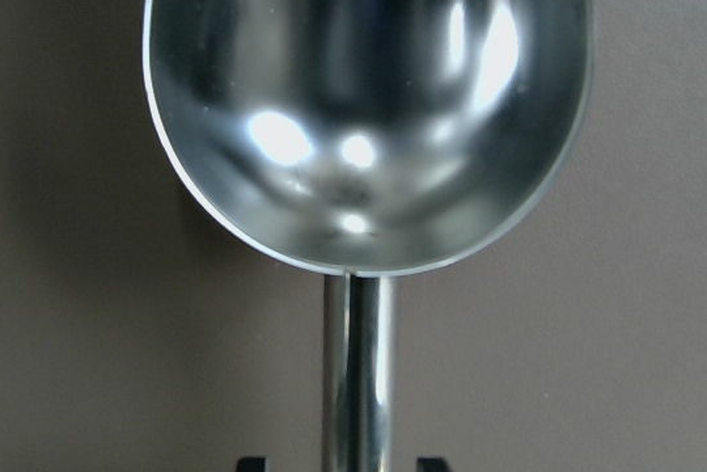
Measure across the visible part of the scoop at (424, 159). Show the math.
True size ~ 8.9 cm
Edges: (170, 159), (563, 159)
Size in pixels = 563 - 170 = 393 px
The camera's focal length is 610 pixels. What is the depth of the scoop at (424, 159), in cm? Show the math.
Depth = focal length * true size / size in pixels = 610 * 8.9 / 393 = 13.8 cm
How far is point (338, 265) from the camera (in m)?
0.13
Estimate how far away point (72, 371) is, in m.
0.18
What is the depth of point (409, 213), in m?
0.13
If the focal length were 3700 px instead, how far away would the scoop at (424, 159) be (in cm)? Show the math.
Depth = focal length * true size / size in pixels = 3700 * 8.9 / 393 = 83.8 cm
